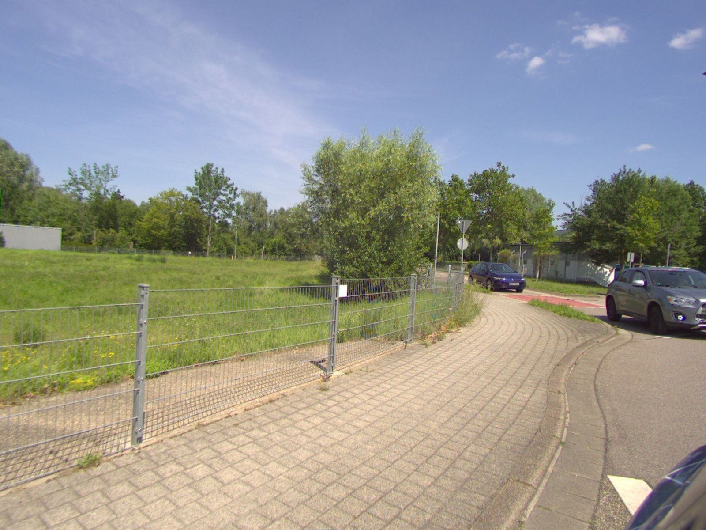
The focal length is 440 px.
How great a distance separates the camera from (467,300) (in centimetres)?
965

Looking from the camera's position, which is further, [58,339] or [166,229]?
[166,229]

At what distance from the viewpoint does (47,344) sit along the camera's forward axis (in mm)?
6615

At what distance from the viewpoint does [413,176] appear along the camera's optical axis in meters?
17.2

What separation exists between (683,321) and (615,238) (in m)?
37.0

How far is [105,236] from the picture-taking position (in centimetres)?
6361

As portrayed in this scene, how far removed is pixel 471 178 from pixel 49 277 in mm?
41809

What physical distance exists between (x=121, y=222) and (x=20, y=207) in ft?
46.3

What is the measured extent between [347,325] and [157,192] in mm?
63872

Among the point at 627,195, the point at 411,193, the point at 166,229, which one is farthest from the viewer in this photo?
the point at 166,229

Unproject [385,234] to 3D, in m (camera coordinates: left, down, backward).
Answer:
(-1.30, -1.21, -18.06)

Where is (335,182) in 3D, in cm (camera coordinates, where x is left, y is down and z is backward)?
(74, -333, -1835)

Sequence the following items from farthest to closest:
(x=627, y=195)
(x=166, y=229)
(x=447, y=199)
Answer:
(x=166, y=229) → (x=447, y=199) → (x=627, y=195)

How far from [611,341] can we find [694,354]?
4.66 feet

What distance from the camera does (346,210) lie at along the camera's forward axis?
17.9 meters

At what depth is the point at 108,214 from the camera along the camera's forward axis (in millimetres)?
69627

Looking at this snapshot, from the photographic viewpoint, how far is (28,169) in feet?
225

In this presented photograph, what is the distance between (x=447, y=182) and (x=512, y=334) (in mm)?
58859

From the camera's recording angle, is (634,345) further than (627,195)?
No

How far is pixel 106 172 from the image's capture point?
6581 cm

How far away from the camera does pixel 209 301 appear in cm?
1603

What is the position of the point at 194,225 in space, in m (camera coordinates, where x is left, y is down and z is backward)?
(22.48, -5.41, -60.60)

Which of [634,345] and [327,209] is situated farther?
[327,209]
